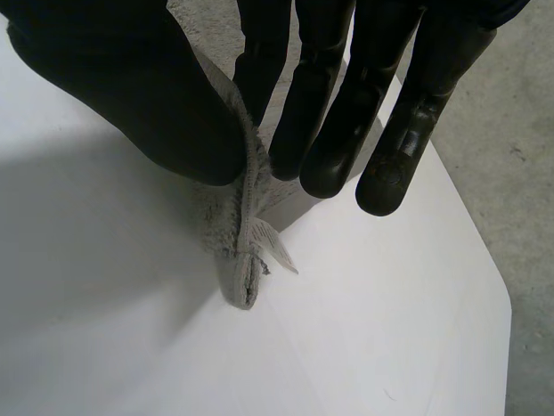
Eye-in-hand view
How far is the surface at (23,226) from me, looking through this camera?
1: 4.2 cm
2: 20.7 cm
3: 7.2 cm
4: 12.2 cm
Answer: 4
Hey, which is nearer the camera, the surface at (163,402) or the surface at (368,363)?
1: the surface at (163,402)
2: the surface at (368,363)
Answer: 1
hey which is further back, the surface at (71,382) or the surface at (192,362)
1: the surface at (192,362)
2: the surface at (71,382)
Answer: 1
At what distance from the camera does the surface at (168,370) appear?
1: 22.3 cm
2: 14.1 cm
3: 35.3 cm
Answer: 2
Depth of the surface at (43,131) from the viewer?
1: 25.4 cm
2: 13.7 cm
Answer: 2
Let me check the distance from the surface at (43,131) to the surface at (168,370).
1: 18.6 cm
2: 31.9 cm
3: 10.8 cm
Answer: 3
